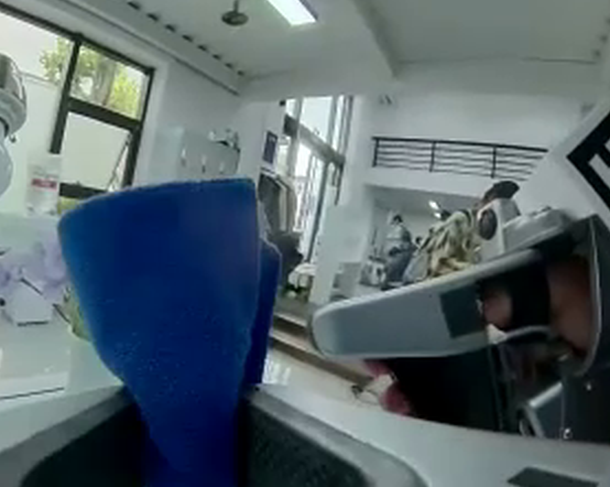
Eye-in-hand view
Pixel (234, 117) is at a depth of 390.3 centimeters.
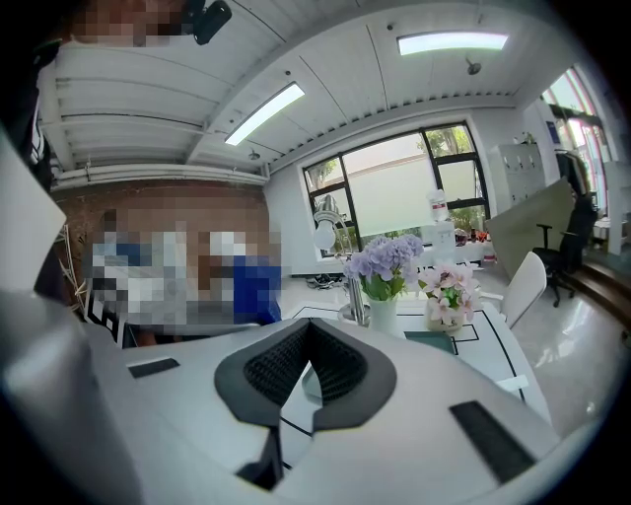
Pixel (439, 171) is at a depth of 201.8 centimeters.
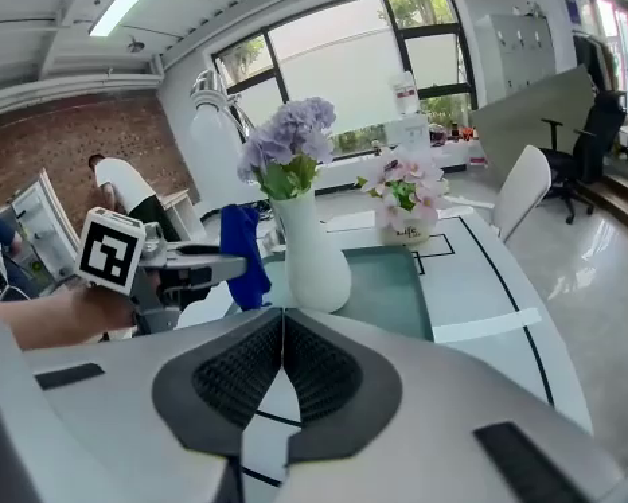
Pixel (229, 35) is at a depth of 162.9 centimeters.
